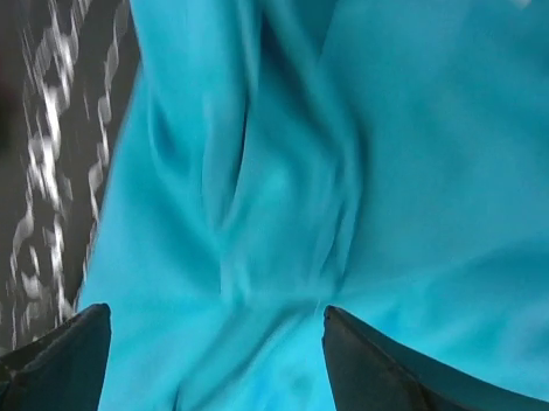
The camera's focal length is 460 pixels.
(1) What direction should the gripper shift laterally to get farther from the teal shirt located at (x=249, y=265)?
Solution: left
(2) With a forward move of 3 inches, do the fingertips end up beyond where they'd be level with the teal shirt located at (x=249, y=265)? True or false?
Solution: True.
